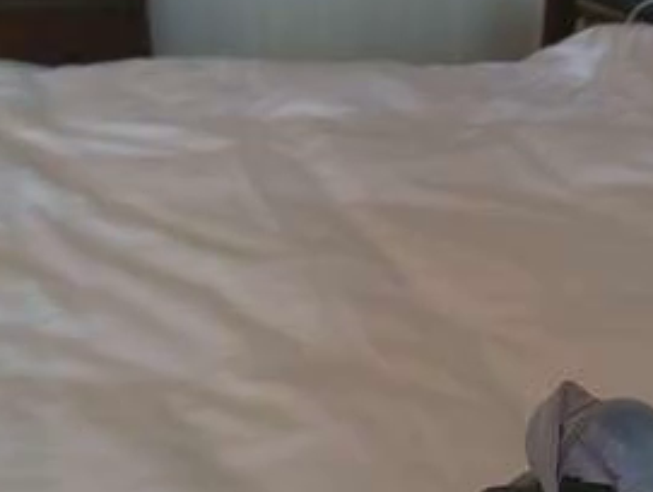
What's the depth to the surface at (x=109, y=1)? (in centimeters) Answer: about 285.8 centimeters
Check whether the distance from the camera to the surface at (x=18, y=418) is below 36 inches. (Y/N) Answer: Y
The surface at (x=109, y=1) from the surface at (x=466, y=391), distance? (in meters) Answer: about 2.444 meters
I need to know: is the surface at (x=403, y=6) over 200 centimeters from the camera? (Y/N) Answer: Y
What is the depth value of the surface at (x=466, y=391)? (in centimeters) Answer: about 65.4 centimeters
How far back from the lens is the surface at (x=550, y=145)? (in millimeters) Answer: about 1197 millimeters
